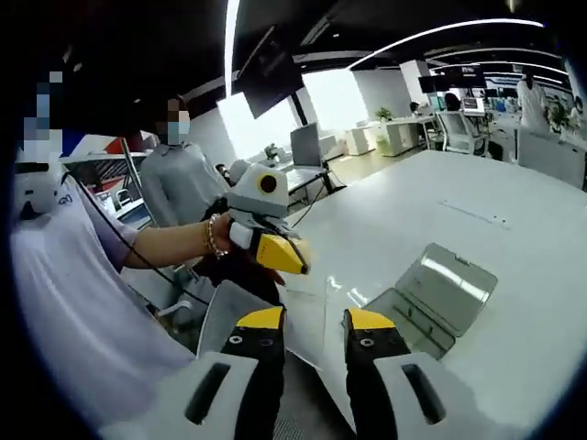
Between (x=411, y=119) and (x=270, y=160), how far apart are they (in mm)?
2840

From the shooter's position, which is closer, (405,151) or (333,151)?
(405,151)

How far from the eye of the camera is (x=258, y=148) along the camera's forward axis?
381.0 cm

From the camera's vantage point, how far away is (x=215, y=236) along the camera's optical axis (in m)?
0.279

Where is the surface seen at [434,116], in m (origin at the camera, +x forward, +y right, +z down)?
(2.686, 2.409, -2.045)

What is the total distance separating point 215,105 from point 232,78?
2.361ft

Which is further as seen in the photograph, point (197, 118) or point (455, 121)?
point (197, 118)

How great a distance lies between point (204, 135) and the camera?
332.0 cm

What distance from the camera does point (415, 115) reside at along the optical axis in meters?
3.304

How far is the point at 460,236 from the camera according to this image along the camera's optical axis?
389 millimetres

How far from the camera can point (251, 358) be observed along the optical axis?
0.058m

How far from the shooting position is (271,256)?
15.8cm

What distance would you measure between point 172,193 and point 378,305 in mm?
803

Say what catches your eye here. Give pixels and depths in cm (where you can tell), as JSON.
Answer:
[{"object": "fixture", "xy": [440, 293], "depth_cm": 25.8}, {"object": "table", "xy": [514, 220]}, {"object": "divider", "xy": [420, 327], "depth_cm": 25.6}, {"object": "light shirt", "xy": [64, 302]}]

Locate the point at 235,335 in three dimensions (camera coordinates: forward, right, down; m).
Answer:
(0.075, -0.034, 0.052)

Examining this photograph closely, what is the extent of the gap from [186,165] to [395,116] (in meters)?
5.646

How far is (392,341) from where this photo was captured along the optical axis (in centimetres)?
6.7

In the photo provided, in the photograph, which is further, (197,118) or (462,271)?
(197,118)
